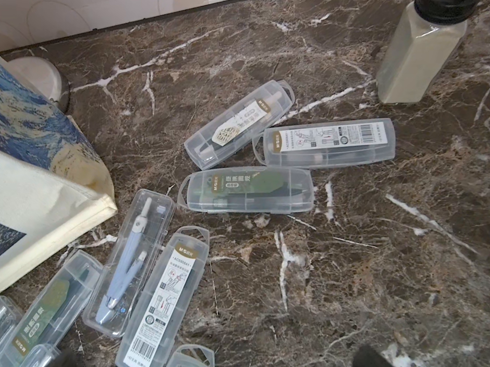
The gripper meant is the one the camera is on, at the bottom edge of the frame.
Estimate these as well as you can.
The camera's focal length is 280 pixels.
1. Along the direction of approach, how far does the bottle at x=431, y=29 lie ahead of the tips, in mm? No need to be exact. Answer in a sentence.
It's 203mm.
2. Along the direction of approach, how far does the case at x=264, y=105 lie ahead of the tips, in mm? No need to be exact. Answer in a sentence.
It's 263mm.
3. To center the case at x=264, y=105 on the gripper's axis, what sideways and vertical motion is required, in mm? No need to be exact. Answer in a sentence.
It's 53mm to the right and 41mm up.
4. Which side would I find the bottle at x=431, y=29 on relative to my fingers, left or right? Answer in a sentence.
I'd say right.
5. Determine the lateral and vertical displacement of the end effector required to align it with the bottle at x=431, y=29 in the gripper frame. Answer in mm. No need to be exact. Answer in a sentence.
Go 175mm to the right and 106mm up.
